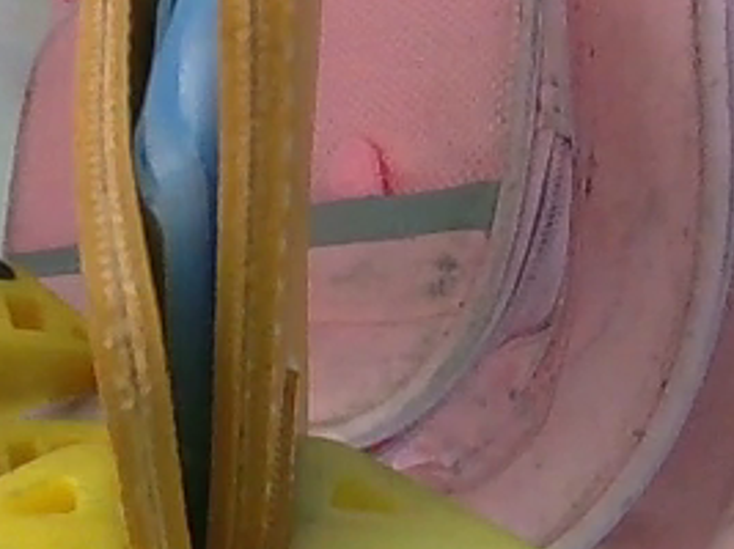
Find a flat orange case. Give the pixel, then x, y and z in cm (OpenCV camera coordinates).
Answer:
(276,179), at (-0.5, -0.6, 6.4)

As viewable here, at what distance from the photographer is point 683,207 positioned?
209 millimetres

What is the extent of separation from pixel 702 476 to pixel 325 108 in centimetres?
10.6

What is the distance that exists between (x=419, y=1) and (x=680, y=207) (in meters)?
0.07

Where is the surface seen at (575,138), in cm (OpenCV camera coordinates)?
(4.0, -2.7, 21.9)

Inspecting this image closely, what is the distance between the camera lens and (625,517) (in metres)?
0.22

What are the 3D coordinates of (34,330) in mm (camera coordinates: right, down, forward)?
(-80, 14, 257)

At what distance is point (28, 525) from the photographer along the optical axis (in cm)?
7.8

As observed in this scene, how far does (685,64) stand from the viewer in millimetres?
210

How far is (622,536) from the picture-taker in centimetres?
22.6

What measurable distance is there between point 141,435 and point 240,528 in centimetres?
1.1

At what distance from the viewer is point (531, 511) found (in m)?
0.22

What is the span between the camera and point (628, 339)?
215mm

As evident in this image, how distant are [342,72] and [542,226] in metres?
0.06

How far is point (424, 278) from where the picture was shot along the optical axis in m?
0.21
